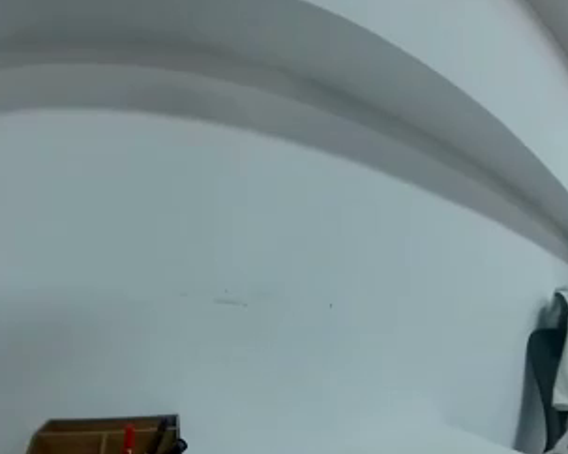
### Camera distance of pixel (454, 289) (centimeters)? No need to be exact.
61 centimeters

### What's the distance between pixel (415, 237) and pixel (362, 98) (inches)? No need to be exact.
13 inches

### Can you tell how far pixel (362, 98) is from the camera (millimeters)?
623 millimeters

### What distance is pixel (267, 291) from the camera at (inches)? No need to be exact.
17 inches

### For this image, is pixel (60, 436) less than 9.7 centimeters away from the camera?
No

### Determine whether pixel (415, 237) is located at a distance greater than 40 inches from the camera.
No

